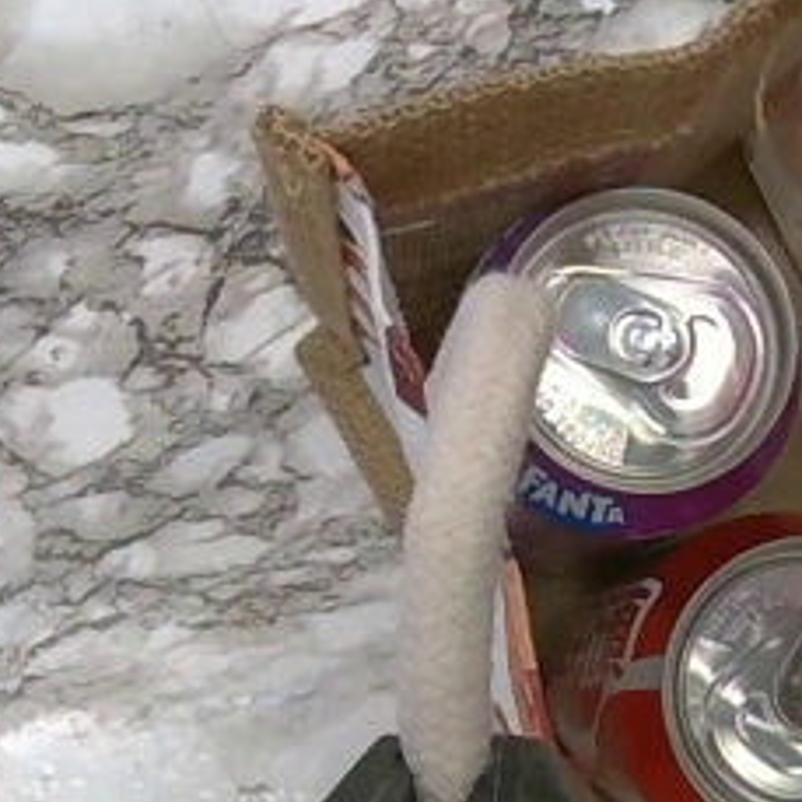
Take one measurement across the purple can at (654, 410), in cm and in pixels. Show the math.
Real span ~ 6.1 cm
Edges: (627, 189), (669, 533)
Span in the image = sqrt((669 - 627)**2 + (533 - 189)**2) = 347 px
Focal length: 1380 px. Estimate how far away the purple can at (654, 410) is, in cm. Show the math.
Distance = focal length * real span / span in the image = 1380 * 6.1 / 347 = 24.3 cm
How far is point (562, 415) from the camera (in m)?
0.238
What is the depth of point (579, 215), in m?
0.237
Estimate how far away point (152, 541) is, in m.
0.341
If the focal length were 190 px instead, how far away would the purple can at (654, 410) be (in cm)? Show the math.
Distance = focal length * real span / span in the image = 190 * 6.1 / 347 = 3.3 cm
